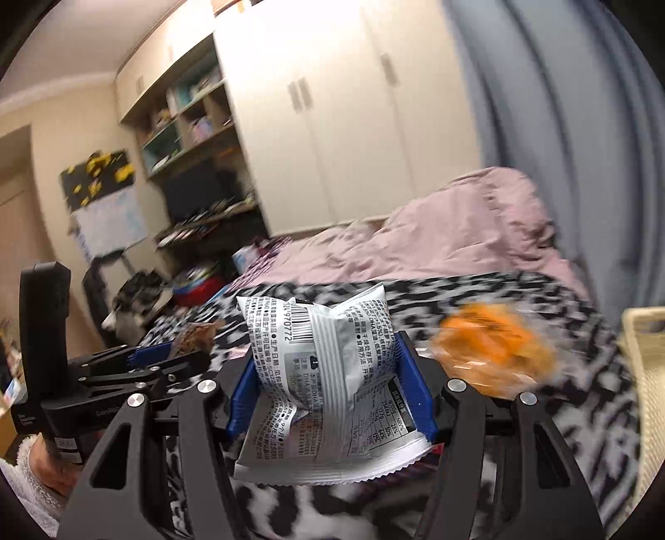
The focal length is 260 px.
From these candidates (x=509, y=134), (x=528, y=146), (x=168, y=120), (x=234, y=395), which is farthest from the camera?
(x=168, y=120)

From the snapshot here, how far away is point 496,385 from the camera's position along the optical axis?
0.135 meters

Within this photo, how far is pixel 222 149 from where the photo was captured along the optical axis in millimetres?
1767

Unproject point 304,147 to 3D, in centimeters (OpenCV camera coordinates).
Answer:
(-14.0, -67.5, 125.9)

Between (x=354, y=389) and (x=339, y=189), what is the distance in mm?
1326

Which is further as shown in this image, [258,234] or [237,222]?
[237,222]

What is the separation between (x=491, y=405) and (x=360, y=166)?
4.263 feet

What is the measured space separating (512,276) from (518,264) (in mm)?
448

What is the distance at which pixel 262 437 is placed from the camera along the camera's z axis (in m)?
0.079

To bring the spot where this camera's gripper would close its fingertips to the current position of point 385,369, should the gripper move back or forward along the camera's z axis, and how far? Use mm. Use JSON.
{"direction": "back", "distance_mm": 37}

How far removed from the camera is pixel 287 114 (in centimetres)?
118.8

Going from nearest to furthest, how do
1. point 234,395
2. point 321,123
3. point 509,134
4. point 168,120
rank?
1. point 234,395
2. point 509,134
3. point 321,123
4. point 168,120

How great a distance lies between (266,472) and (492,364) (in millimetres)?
156

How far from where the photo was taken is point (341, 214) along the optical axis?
4.551 feet

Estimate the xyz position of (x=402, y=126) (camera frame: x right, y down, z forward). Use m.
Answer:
(0.349, -0.698, 1.050)

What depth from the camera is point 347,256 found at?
863 mm

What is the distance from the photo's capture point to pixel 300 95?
1.111 metres

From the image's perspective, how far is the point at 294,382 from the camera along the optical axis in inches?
3.31

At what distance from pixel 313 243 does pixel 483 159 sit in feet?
3.058

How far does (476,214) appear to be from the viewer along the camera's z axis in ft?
2.296

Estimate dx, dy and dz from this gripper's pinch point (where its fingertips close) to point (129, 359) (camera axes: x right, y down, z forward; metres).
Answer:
(-0.180, 0.042, 0.035)

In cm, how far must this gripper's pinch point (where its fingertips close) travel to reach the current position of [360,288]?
27.4

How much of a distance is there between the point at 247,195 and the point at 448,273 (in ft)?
5.804

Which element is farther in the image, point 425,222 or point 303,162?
point 303,162

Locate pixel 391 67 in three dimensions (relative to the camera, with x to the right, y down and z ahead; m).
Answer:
(0.294, -0.980, 0.907)

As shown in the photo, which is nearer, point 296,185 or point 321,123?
point 321,123

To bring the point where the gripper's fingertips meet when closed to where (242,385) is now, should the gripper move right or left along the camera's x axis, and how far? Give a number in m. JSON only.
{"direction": "left", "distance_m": 0.030}
